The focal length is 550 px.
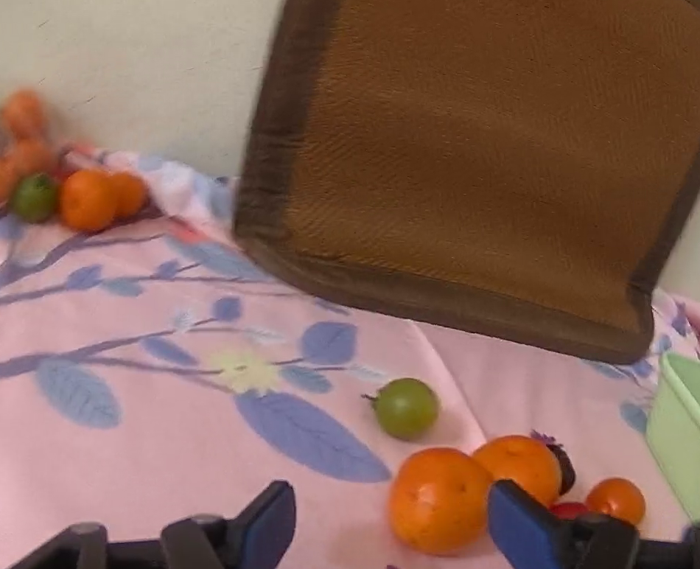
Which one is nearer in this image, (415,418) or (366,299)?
(415,418)

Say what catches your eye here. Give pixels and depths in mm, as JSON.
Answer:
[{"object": "big orange", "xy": [440, 500], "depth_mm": 171}]

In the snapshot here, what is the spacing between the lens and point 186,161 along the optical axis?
0.372 meters

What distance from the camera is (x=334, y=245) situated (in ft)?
1.249

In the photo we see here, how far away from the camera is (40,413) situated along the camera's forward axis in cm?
17.2

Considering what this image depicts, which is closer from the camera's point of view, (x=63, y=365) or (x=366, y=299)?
(x=63, y=365)

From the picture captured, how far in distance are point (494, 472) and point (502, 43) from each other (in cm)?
28.5

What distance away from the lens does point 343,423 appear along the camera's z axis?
0.751 ft

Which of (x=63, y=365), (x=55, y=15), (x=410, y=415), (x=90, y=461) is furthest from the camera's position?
(x=55, y=15)

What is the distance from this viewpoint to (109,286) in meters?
0.256

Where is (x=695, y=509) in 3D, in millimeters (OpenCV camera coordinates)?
(196, 123, 247)

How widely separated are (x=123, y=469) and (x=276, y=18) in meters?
0.286

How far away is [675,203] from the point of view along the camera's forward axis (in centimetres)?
42.3

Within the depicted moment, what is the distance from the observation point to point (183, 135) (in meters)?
0.362

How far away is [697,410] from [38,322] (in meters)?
0.336

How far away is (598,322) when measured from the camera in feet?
1.399

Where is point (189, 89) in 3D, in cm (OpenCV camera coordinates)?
(-10.9, -13.4, 34.5)

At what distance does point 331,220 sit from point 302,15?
146 millimetres
